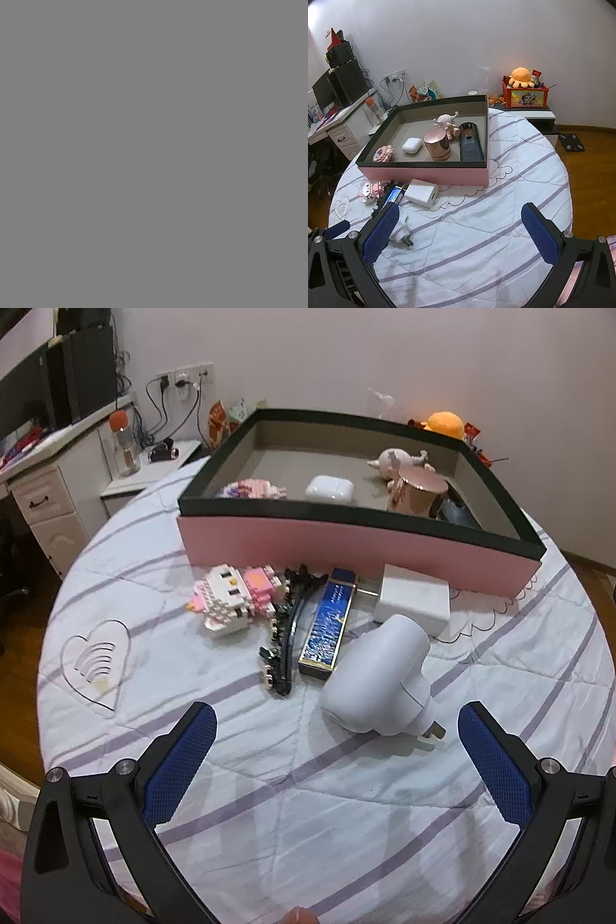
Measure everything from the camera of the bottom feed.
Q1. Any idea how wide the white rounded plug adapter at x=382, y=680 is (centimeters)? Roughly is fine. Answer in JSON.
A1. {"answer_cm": 5}

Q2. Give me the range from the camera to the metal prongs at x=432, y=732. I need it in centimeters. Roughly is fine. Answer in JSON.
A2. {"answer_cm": 15}

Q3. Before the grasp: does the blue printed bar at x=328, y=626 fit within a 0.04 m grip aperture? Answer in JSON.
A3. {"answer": true}

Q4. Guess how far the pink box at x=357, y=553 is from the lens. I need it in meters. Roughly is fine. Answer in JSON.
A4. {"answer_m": 0.20}

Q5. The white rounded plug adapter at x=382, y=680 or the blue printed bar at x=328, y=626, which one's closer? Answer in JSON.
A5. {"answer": "white rounded plug adapter"}

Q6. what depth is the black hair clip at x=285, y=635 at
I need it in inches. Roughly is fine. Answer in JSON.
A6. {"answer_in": 7}

